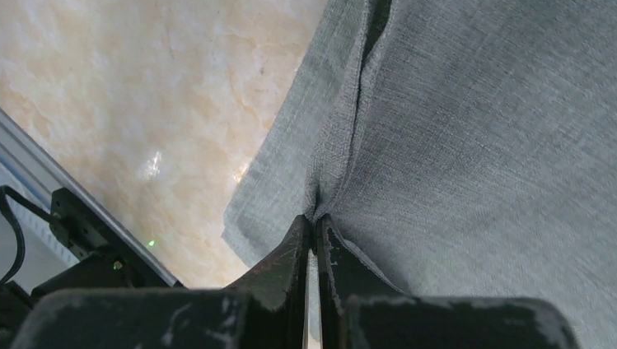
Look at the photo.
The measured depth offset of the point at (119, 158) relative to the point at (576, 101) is 0.166 m.
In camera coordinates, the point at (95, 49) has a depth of 0.256 m.
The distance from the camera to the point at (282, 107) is 0.198 m.
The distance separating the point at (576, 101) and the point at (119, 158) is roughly 0.304 m.
